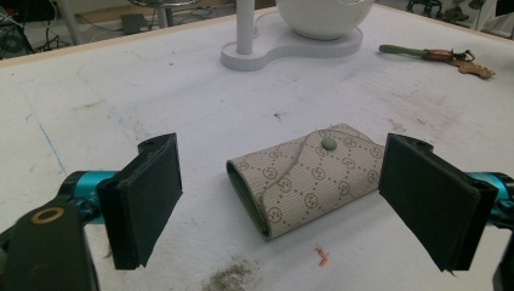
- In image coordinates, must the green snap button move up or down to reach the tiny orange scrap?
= down
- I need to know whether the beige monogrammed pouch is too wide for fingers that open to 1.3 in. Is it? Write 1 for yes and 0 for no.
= 1
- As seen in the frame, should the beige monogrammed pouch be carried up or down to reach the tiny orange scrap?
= down
